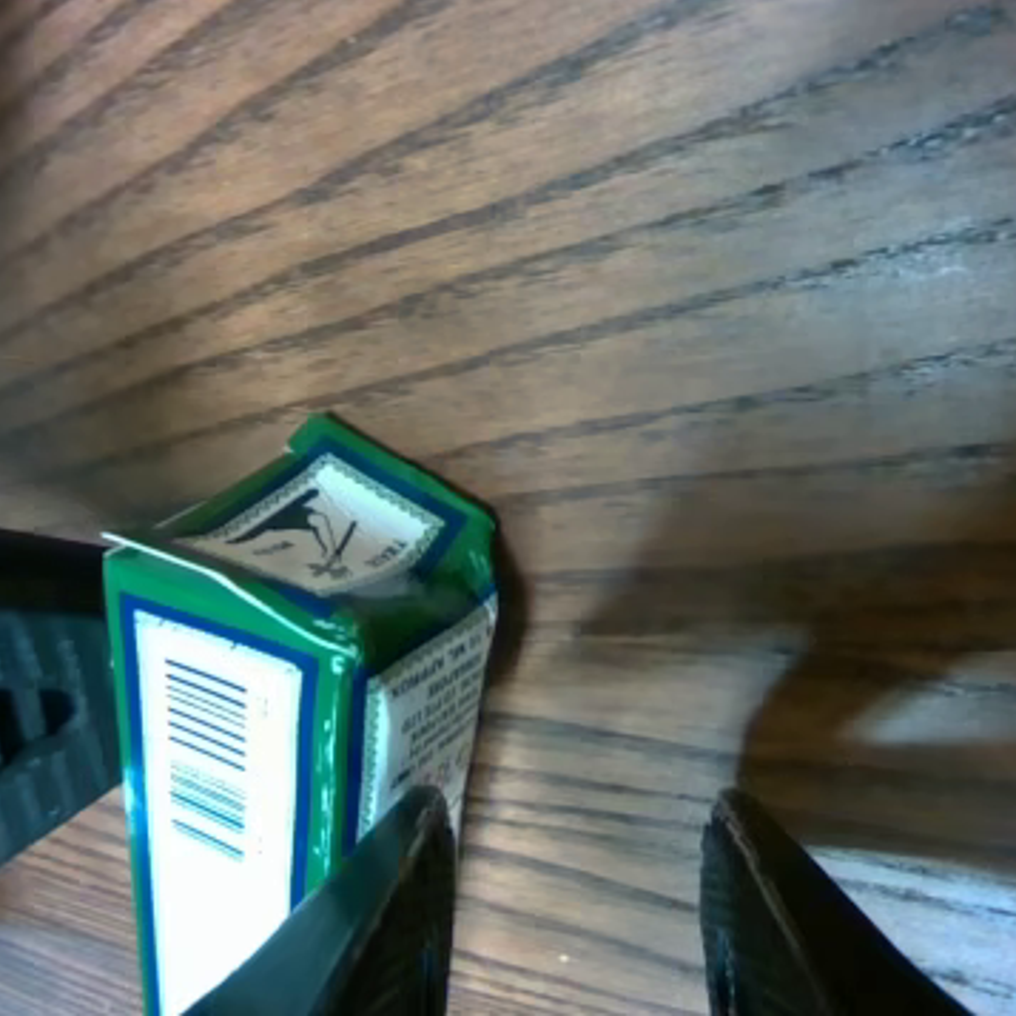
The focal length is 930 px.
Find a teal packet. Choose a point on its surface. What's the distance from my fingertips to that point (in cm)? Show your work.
Where the fingertips would meet: pixel (570, 838), depth ~ 9.5 cm
Teal packet: pixel (300, 599), depth ~ 8.3 cm
Ahead = object depth - fingertip depth = 8.3 - 9.5 = -1.2 cm
Right of the fingertips ~ -2.4 cm
Down from the fingertips ~ -2.6 cm
Total distance = sqrt(ahead**2 + right**2 + down**2) = sqrt((-1.2)**2 + (-2.4)**2 + (-2.6)**2) = 3.7 cm
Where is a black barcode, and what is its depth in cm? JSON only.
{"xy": [203, 692], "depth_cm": 8.6}
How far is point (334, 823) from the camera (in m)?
0.087
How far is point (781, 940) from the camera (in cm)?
6.7
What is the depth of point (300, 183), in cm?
9.8
